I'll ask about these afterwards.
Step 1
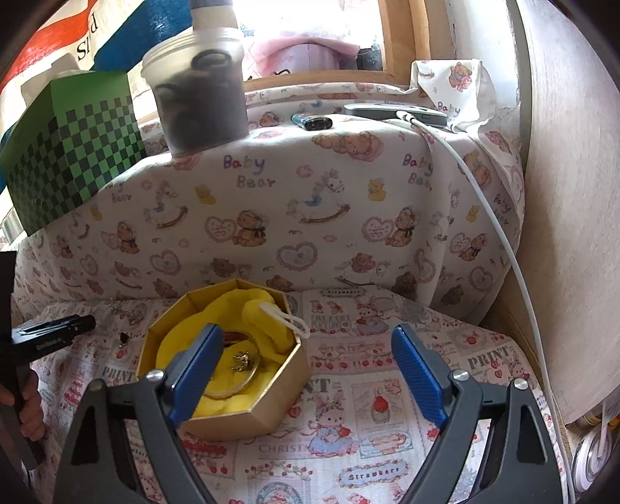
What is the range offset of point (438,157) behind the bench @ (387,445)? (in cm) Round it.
3

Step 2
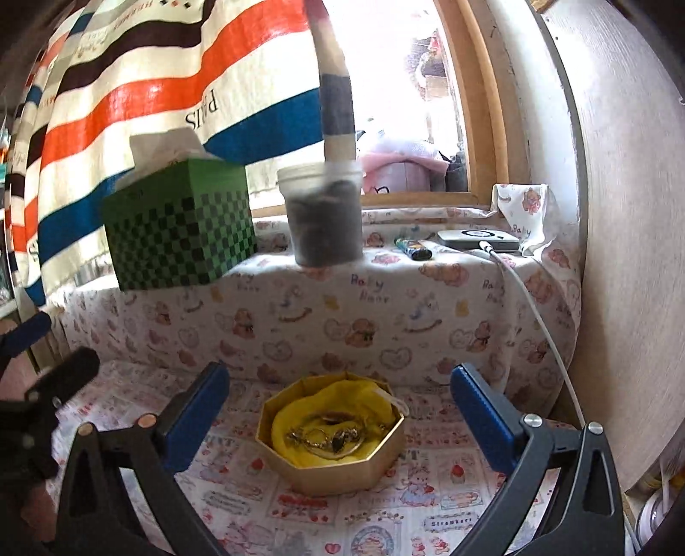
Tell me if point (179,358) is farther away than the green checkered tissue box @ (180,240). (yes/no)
yes

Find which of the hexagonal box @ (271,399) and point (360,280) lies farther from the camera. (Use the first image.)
point (360,280)

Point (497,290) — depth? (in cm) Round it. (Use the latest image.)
23

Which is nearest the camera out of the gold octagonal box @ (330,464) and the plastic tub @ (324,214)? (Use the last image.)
gold octagonal box

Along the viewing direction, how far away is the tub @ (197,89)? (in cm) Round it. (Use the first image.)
13

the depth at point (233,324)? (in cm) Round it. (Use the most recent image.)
29

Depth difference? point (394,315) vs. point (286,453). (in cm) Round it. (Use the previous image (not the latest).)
9

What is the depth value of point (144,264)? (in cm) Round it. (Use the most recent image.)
25

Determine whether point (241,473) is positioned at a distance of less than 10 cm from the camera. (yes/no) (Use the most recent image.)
no

